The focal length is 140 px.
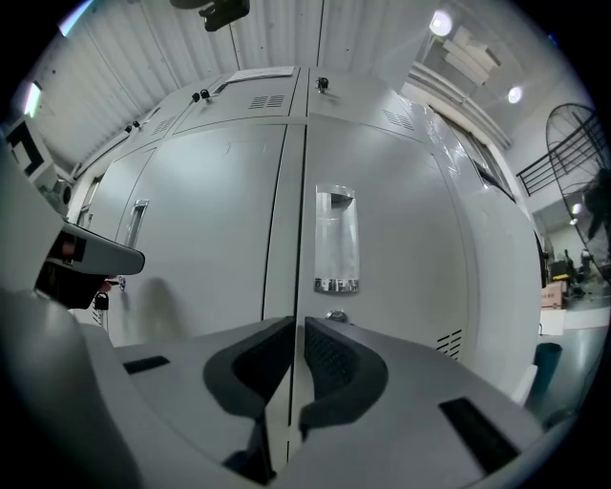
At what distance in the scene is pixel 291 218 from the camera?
0.15 metres

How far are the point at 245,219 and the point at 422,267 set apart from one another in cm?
21.3

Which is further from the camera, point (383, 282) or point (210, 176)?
point (210, 176)

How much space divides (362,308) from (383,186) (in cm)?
15.3

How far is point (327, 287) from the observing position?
135 mm

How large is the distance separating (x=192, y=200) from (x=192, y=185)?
0.03m

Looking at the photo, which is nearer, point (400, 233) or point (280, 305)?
point (280, 305)

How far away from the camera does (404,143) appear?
19.8 centimetres

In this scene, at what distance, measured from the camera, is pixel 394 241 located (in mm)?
150

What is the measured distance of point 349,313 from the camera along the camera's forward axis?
0.13m

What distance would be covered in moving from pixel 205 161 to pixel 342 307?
25.9cm

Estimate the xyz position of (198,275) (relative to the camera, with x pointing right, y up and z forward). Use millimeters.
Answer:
(-110, -30, 131)

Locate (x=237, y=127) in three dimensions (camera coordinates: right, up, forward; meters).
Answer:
(-0.111, 0.202, 0.190)

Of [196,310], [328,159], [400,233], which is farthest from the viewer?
[328,159]

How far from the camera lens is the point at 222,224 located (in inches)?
5.75

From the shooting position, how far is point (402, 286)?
0.451 ft

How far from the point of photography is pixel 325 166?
17.1 centimetres

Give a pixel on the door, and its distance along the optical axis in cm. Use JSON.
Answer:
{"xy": [391, 257], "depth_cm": 14.5}
